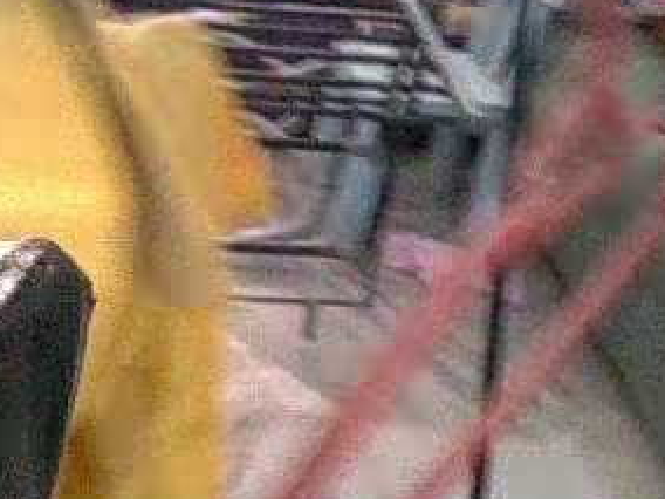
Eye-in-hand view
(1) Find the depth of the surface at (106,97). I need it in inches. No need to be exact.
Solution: The depth is 10 in.
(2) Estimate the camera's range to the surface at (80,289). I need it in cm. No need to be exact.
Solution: Estimated at 10 cm.
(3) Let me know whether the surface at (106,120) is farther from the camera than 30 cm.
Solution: no
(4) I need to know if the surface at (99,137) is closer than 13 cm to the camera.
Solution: no
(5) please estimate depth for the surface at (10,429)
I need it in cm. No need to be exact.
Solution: Roughly 8 cm.
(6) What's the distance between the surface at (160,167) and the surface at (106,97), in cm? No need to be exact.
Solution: I get 2 cm.
